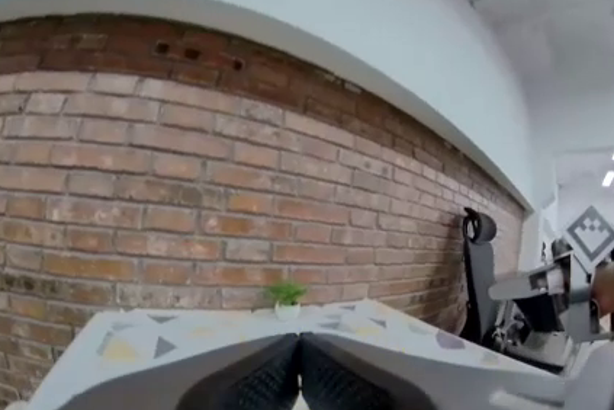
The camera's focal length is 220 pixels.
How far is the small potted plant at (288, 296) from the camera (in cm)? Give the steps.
True size ≈ 9.5 cm
Edge pixels: (282, 280), (296, 317)
Apparent size = √((296 − 282)² + (317 − 280)²) = 40 px
Depth = focal length × true size / apparent size = 220 × 9.5 / 40 = 52.2 cm
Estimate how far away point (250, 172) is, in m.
0.520
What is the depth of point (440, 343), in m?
0.404
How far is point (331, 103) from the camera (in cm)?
60.2
